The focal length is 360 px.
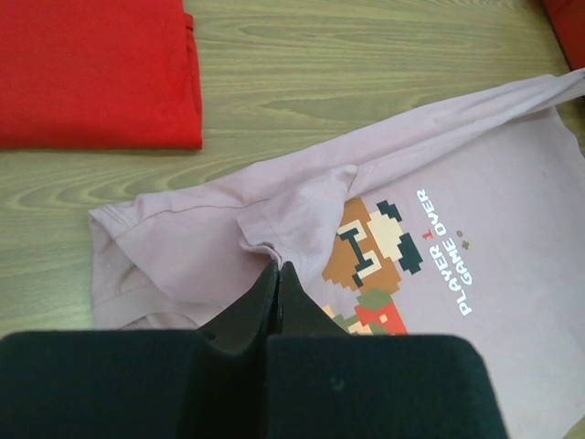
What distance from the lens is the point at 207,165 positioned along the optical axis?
1.098 ft

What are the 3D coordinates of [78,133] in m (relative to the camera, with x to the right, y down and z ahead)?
(-0.173, -0.072, 0.283)

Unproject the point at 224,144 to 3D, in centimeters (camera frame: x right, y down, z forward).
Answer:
(-6.8, -7.7, 34.5)

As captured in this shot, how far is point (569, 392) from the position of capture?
392mm

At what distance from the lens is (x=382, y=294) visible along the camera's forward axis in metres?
0.353

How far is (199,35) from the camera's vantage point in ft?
1.209

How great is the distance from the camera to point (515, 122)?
47.9 cm

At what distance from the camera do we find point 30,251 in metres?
0.273

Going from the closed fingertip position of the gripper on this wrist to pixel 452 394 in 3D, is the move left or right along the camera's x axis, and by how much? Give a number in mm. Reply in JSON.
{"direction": "right", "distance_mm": 20}

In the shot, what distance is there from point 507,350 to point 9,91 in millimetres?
517

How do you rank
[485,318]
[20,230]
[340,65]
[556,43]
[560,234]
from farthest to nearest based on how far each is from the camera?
[556,43] > [560,234] > [340,65] > [485,318] > [20,230]

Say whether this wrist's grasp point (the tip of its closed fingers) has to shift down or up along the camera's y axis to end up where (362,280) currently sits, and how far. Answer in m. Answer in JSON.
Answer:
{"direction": "down", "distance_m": 0.036}

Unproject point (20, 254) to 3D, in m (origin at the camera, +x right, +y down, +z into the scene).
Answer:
(-0.210, 0.024, 0.271)

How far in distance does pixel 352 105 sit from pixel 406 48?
0.130 m

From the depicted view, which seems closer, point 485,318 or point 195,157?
point 195,157

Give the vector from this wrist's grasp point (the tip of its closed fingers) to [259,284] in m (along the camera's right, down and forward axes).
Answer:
(-0.005, 0.001, -0.036)

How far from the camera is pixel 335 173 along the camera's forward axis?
0.336 meters

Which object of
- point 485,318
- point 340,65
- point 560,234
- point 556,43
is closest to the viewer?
point 485,318

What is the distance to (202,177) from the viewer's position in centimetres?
33.0

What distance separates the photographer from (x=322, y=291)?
0.333 meters

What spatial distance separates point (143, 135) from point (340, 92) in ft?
0.727

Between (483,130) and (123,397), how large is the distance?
48.9 cm

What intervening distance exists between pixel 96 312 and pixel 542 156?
0.553m

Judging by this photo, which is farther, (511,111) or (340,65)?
(511,111)

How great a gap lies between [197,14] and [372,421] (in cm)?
43.3

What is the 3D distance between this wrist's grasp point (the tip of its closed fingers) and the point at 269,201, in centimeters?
17.2

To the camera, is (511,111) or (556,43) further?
(556,43)
